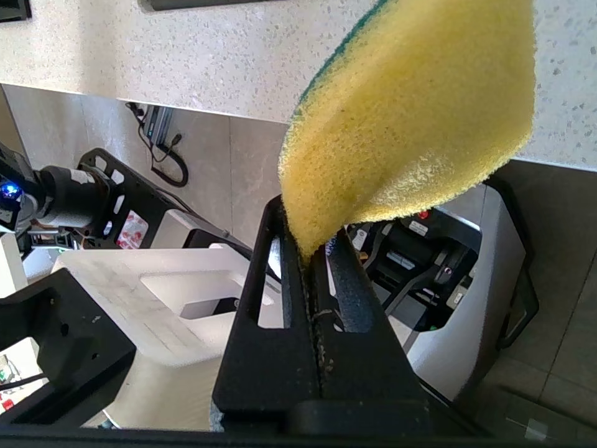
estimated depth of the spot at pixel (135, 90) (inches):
19
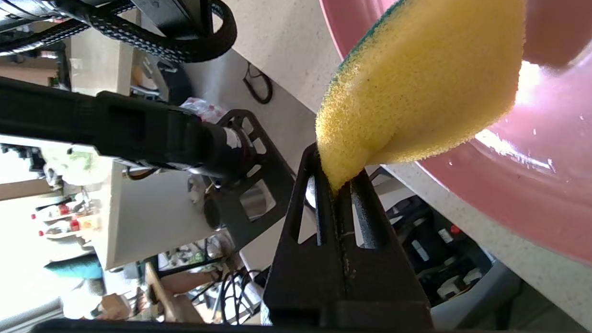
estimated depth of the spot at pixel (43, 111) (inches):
12
